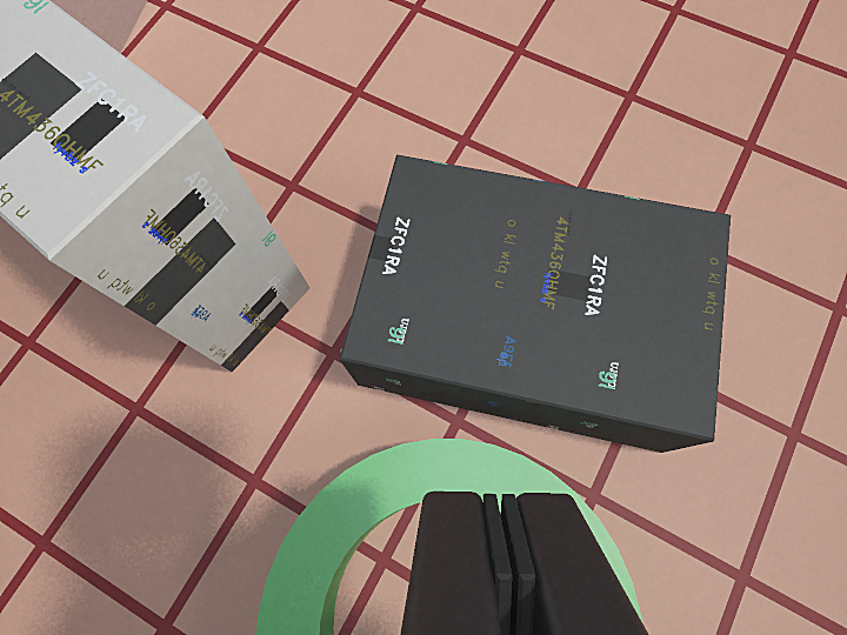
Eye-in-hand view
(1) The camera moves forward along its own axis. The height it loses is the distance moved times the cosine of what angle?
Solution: 18°
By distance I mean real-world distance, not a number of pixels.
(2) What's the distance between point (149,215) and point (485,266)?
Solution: 4 in
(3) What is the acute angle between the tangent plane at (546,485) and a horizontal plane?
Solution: 0°
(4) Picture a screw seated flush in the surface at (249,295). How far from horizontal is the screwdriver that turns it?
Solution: 0°
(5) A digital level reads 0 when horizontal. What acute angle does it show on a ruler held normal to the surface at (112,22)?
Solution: 0°
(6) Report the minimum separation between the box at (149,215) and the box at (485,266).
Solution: 1 in
